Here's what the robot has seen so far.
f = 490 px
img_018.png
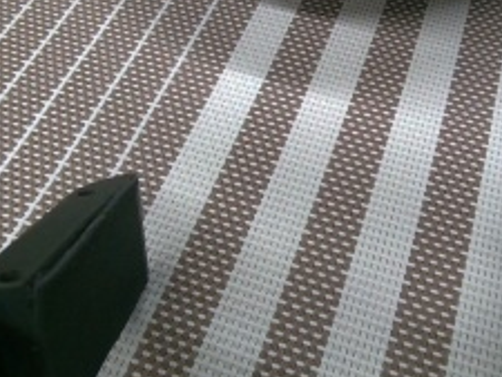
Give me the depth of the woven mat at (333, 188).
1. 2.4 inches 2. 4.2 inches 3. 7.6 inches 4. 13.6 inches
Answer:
2
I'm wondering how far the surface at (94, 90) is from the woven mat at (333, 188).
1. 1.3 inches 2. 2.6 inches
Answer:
2
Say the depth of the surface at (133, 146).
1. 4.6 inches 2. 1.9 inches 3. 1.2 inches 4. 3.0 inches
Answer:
1
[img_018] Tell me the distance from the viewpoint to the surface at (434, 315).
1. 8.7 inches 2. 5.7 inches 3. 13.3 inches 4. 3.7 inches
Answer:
4
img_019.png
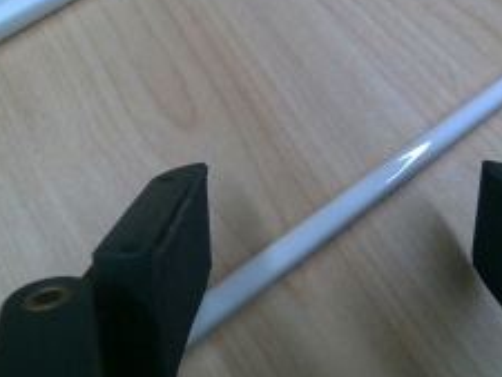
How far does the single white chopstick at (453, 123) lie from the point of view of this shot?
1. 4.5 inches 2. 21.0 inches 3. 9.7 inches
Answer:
1
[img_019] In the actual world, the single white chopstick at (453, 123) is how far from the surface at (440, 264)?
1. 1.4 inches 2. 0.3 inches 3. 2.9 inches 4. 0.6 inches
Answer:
1
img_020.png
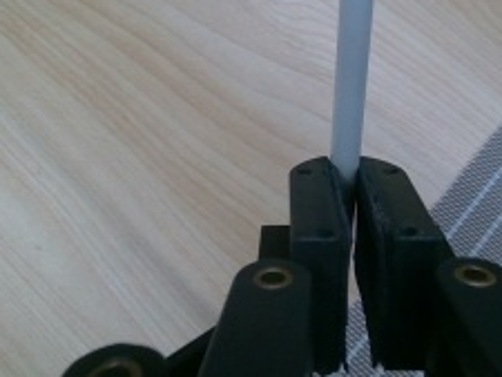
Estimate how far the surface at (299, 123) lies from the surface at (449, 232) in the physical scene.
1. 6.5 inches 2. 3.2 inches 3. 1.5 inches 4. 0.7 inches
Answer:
2
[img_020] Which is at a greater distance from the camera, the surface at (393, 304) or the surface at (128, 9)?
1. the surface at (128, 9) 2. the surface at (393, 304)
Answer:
1
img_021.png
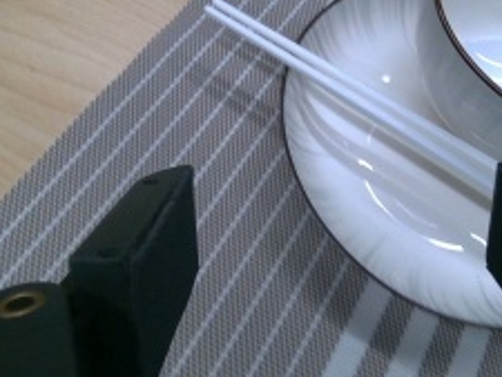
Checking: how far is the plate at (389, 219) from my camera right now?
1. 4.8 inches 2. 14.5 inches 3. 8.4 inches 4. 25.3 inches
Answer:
3
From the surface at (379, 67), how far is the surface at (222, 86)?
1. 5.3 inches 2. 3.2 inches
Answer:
2
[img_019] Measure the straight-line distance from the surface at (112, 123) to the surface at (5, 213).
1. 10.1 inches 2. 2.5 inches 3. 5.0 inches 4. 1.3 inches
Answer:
4
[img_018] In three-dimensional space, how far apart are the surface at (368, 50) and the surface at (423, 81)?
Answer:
0.7 inches.
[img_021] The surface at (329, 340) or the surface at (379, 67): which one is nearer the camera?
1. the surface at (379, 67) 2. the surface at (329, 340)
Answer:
2
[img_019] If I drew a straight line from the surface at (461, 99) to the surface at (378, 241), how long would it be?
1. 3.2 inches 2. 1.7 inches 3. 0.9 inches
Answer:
2
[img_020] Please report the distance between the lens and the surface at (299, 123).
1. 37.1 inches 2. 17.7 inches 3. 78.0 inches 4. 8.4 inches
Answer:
4
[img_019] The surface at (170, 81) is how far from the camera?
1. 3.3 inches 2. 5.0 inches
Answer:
2
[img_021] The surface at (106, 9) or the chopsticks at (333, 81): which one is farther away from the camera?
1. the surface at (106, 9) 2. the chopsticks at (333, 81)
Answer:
1
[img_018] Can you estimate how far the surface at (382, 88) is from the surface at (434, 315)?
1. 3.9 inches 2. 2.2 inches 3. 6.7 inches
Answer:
2
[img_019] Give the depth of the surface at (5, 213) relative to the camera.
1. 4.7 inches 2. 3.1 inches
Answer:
1
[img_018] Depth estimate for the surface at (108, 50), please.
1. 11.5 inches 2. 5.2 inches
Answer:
2
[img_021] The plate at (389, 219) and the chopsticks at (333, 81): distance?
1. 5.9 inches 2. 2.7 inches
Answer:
2
